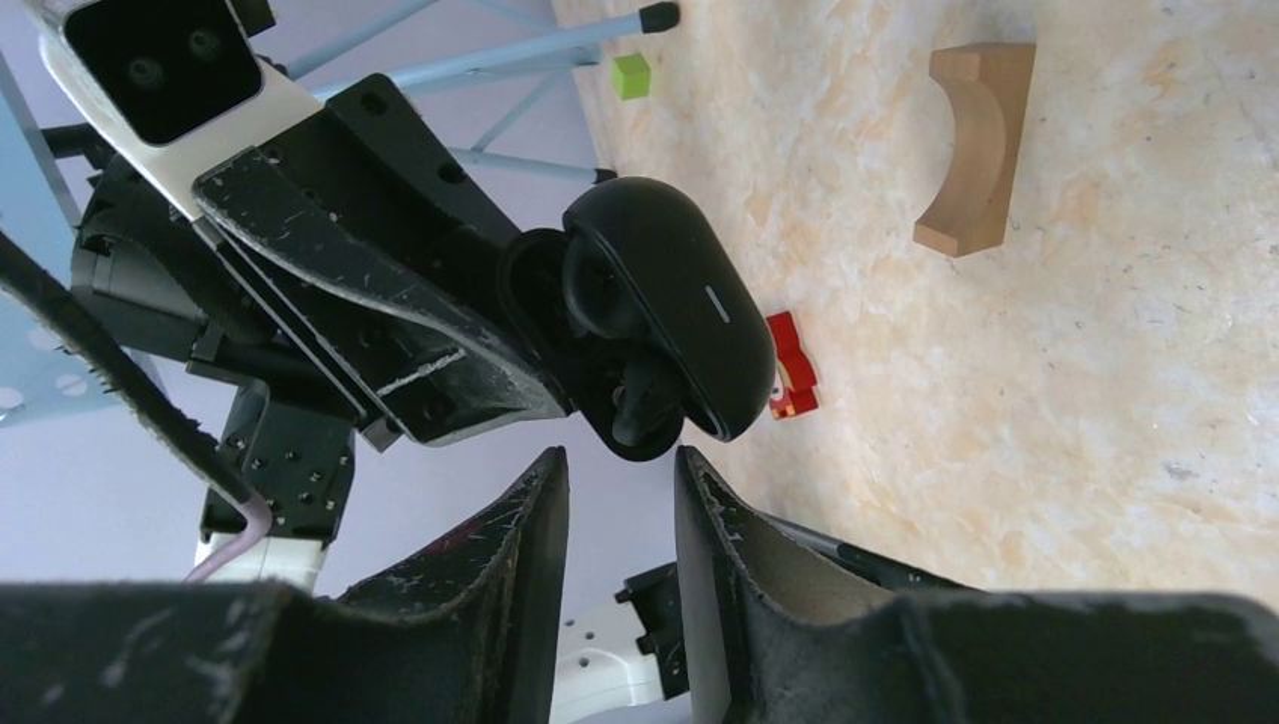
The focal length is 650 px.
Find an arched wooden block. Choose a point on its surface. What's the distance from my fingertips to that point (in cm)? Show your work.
Where the fingertips would meet: at (622, 456), depth ~ 14.9 cm
Arched wooden block: at (979, 71), depth ~ 22.6 cm
Forward = object depth - fingertip depth = 22.6 - 14.9 = 7.7 cm
Right of the fingertips ~ 12.3 cm
Down from the fingertips ~ -12.3 cm
Straight-line distance = sqrt(forward**2 + right**2 + down**2) = sqrt(7.7**2 + 12.3**2 + (-12.3)**2) = 19.0 cm
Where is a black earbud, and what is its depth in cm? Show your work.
Position in the image: (601, 300)
Edges: (567, 254), (626, 337)
Apparent size = sqrt((626 - 567)**2 + (337 - 254)**2) = 102 px
Actual size ~ 2.1 cm
Depth = focal length * actual size / apparent size = 650 * 2.1 / 102 = 13.4 cm
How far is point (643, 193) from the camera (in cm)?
13.5
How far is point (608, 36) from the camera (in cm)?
47.8
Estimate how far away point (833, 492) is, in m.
0.461
